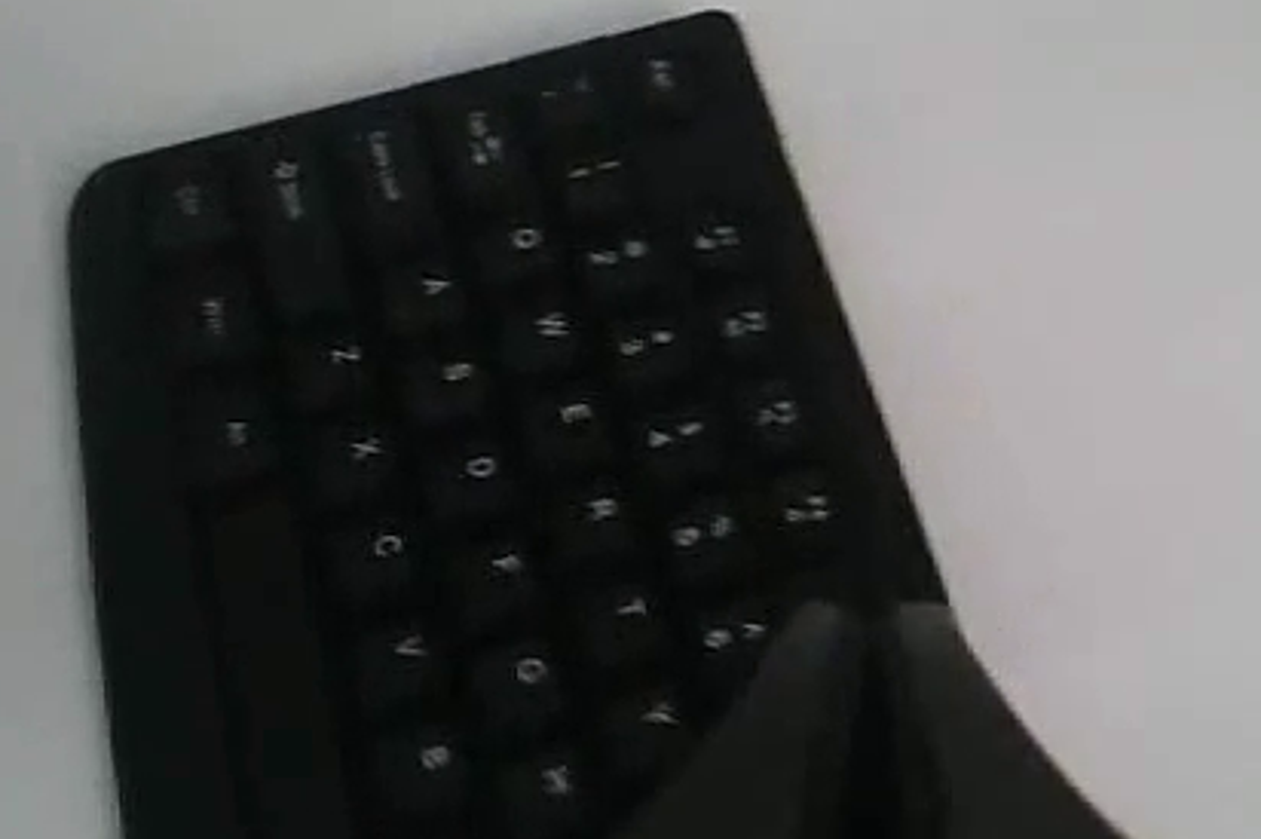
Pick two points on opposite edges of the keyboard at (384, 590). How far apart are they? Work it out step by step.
Real size ≈ 14.3 cm
Edges: (106, 661), (895, 462)
Size in pixels = sqrt((895 - 106)^2 + (661 - 462)^2) = 814 px
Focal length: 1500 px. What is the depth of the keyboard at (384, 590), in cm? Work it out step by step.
Depth = focal length * real size / size in pixels = 1500 * 14.3 / 814 = 26.4 cm
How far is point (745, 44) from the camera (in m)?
0.314
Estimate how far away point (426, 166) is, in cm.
29.7
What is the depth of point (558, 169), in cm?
29.8
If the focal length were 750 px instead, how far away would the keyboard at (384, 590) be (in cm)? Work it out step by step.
Depth = focal length * real size / size in pixels = 750 * 14.3 / 814 = 13.2 cm
